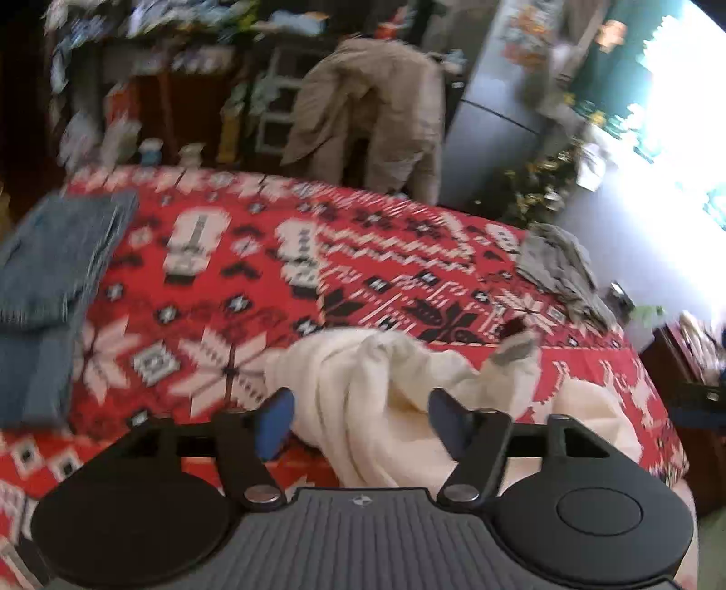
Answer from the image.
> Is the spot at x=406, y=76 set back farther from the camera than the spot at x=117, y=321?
Yep.
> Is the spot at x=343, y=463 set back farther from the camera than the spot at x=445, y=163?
Nope.
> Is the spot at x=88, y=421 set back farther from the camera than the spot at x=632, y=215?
Nope.
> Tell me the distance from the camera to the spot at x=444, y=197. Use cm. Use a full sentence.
In camera coordinates, the spot at x=444, y=197 has a depth of 173.1 centimetres.
